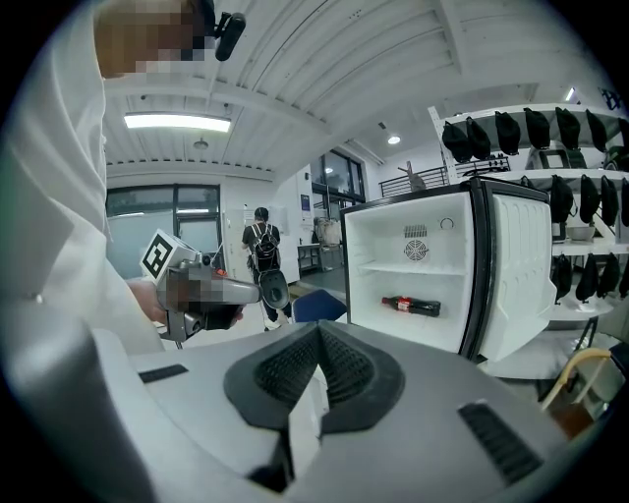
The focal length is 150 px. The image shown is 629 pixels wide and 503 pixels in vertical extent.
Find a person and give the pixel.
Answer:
(260, 247)

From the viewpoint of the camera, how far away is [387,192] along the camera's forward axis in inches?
220.47

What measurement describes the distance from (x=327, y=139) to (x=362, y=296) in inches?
88.74

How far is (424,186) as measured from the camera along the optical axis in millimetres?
903

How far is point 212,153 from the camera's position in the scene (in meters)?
2.015

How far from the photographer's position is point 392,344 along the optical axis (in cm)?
6.8

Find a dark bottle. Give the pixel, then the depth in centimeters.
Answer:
[412, 306], 49.3 centimeters

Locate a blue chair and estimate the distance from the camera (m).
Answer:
[316, 306], 0.857 m

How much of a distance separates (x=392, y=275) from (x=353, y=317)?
248mm

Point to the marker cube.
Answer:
[162, 256]

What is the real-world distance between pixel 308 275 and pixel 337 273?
0.714 m

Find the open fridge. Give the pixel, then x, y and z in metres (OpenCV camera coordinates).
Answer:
(408, 280), at (0.371, 0.125, 0.546)

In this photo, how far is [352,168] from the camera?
17.706 feet

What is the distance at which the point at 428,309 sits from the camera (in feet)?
1.464

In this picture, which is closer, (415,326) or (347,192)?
(415,326)

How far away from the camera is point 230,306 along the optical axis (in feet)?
0.648

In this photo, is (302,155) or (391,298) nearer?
(391,298)

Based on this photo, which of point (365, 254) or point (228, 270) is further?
point (228, 270)

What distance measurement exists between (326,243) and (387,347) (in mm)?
3920

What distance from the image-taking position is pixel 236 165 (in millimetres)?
2601

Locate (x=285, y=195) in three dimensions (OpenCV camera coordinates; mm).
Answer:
(-767, -1330, 3451)

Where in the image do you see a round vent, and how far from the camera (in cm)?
(418, 251), 50.3 cm

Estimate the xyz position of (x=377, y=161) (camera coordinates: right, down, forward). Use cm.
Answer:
(260.5, -379.3, 560.5)
